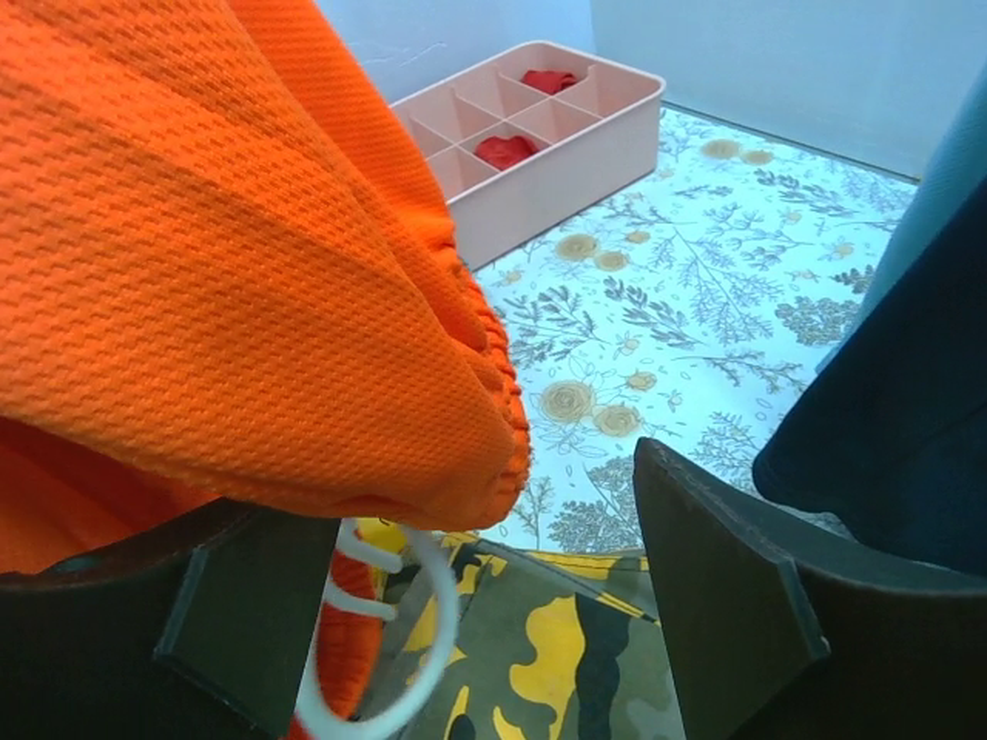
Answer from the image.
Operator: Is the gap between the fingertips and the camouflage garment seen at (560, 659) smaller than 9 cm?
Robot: no
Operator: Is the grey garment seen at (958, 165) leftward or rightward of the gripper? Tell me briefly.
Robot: Confirmed: right.
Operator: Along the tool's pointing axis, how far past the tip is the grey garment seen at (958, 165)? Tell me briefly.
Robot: About 11.8 cm along the axis.
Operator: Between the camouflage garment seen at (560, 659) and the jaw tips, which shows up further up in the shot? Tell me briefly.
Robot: In the shot, the jaw tips appear further up.
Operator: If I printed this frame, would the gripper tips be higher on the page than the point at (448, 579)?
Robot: Yes.
